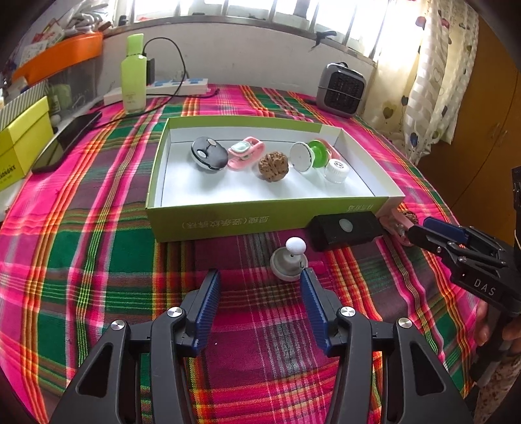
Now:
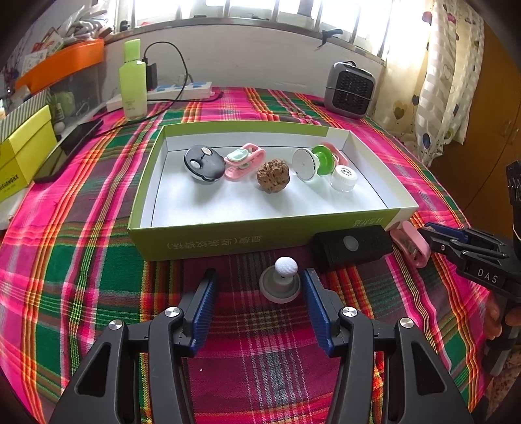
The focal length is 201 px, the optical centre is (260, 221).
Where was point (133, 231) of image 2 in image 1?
[151, 210]
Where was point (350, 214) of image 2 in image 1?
[345, 199]
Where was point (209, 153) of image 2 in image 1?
[214, 144]
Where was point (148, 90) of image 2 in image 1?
[147, 85]
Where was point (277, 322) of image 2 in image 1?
[285, 295]
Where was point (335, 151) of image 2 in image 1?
[328, 146]
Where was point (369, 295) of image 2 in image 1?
[363, 273]
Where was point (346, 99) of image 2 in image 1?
[337, 98]
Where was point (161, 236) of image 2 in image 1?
[178, 215]
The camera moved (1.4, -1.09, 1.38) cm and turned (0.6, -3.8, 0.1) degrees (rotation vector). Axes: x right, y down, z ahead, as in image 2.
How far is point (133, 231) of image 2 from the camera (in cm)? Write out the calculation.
Same point in image 1: (151, 210)
Lens distortion: too large to triangulate
Estimated depth ≈ 9.7 cm
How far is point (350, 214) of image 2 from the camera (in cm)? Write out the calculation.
Same point in image 1: (345, 199)
Lens distortion: too large to triangulate
Estimated depth ≈ 12.9 cm
